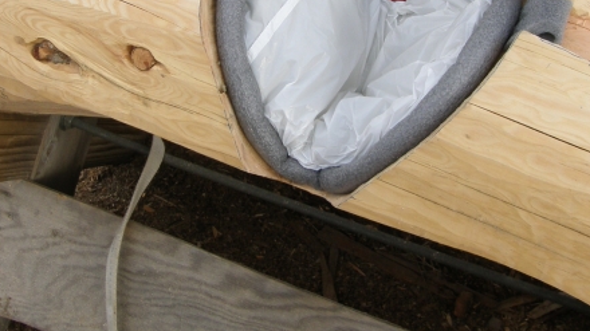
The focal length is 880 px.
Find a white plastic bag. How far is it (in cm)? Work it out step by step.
Position in the image: (345, 46)
Edges: (248, 48), (465, 40)
Size in pixels = √((465 − 248)² + (48 − 40)²) = 217 px
Physical size ≈ 27.1 cm
Depth = focal length × physical size / size in pixels = 880 × 27.1 / 217 = 109.9 cm
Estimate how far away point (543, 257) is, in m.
1.018
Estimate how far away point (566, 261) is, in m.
1.008
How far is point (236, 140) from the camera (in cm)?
108.0
